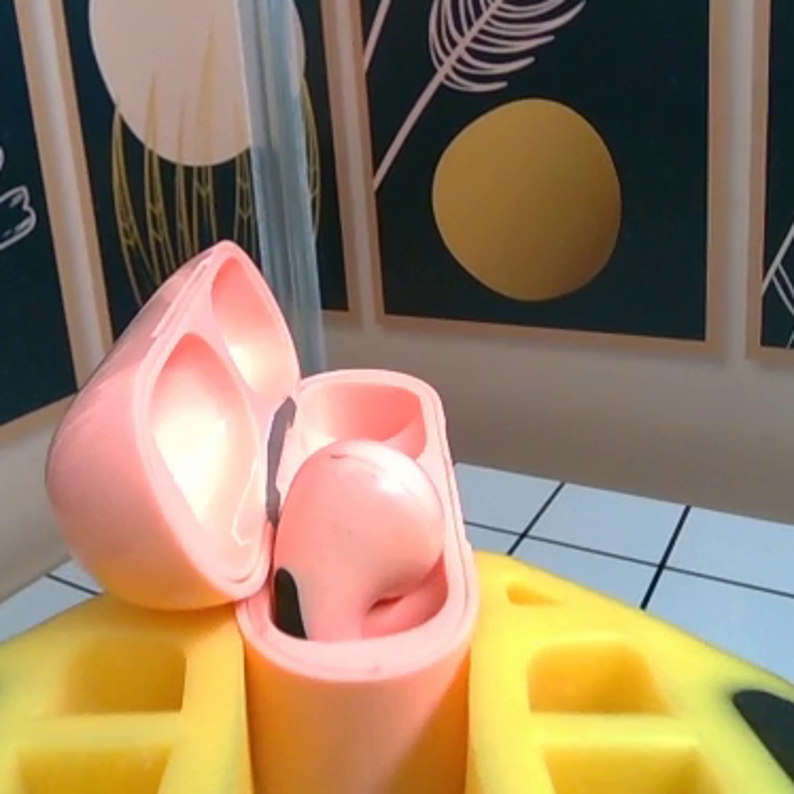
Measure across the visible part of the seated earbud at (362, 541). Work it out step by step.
Physical size ≈ 1.5 cm
Opposite edges: (274, 541), (442, 541)
Size in pixels = 442 - 274 = 168 px
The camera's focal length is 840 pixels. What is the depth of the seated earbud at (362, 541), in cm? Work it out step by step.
Depth = focal length · physical size / size in pixels = 840 · 1.5 / 168 = 7.5 cm
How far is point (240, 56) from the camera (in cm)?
83.0
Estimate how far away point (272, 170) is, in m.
0.857
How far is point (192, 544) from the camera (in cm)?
6.4
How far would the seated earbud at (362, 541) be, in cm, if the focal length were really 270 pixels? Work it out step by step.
Depth = focal length · physical size / size in pixels = 270 · 1.5 / 168 = 2.4 cm
